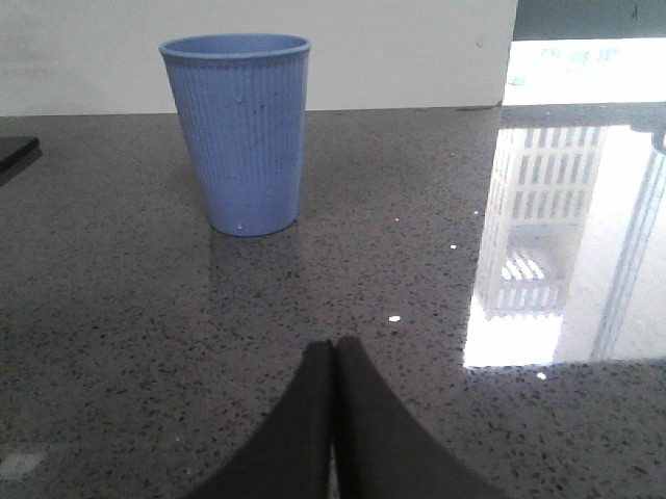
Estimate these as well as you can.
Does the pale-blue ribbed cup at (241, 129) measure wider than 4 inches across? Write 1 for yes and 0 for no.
0
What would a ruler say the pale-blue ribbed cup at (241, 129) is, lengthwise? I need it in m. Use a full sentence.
Measured end to end, the pale-blue ribbed cup at (241, 129) is approximately 0.120 metres.
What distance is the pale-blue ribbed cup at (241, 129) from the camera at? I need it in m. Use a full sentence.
The z-distance from the camera to the pale-blue ribbed cup at (241, 129) is 0.261 metres.
